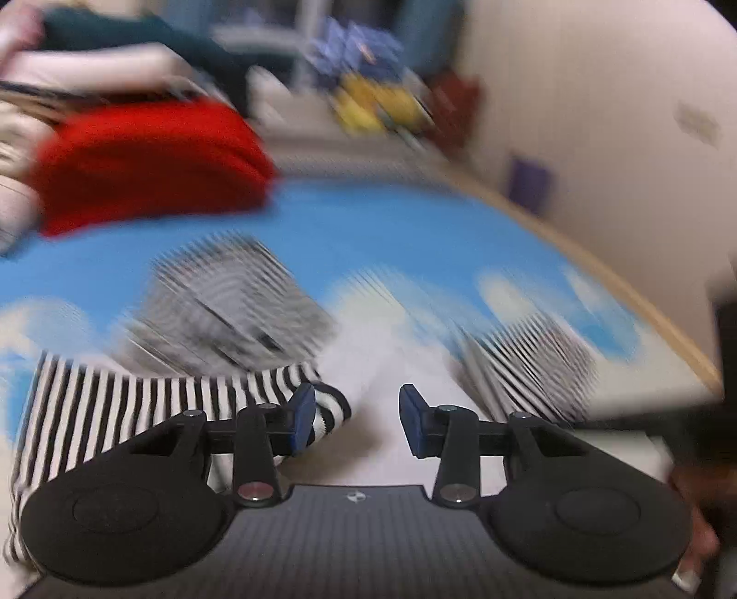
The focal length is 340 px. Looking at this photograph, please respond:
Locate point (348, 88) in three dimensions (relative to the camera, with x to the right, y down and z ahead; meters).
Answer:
(-0.060, -0.970, 1.285)

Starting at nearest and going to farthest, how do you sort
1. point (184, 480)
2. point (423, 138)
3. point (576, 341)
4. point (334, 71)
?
point (184, 480) → point (576, 341) → point (423, 138) → point (334, 71)

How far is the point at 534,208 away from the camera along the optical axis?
1.283 metres

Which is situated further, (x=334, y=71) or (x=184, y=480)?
(x=334, y=71)

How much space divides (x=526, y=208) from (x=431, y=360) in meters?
1.143

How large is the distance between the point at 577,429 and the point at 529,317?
0.877ft

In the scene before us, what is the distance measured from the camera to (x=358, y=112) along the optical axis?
126.3 cm

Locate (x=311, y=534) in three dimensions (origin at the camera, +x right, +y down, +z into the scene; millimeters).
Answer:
(-9, 38, 48)

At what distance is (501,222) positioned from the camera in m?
1.074

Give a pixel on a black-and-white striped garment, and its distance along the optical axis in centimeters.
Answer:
(138, 406), 29.2 centimeters

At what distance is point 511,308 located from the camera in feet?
1.988

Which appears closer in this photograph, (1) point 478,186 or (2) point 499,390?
(2) point 499,390

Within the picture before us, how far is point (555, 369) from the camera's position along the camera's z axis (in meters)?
0.472

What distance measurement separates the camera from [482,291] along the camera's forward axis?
64.4cm

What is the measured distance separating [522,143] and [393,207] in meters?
0.878

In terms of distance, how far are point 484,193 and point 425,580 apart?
1.429 m

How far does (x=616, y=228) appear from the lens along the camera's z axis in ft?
3.337

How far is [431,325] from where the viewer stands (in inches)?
20.66
